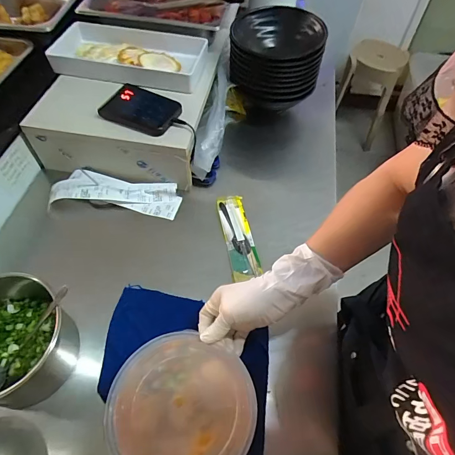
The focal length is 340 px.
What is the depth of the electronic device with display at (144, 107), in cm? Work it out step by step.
Edges: (106, 100), (172, 124)
Physical span ~ 12.6 cm
Span in pixels = sqrt((172 - 106)**2 + (124 - 100)**2) = 70 px
Depth = focal length * physical span / span in pixels = 340 * 12.6 / 70 = 61.2 cm
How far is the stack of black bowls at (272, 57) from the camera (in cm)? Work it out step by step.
Edges: (278, 5), (278, 110)
Physical span ~ 22.2 cm
Span in pixels = 110 - 5 = 105 px
Depth = focal length * physical span / span in pixels = 340 * 22.2 / 105 = 71.9 cm
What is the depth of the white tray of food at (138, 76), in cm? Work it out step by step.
Edges: (49, 46), (203, 70)
Physical span ~ 31.5 cm
Span in pixels = sqrt((203 - 49)**2 + (70 - 46)**2) = 156 px
Depth = focal length * physical span / span in pixels = 340 * 31.5 / 156 = 68.7 cm
